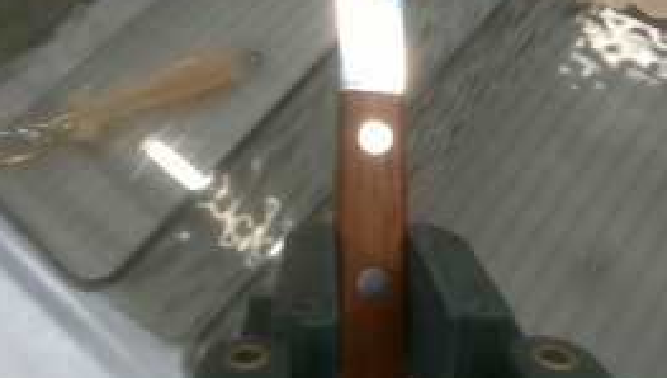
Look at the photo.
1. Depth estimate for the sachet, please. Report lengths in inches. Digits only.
not in this picture
2. In this image, is point (26, 161) over 6 inches away from the camera? Write 1 for yes and 0 for no.
1
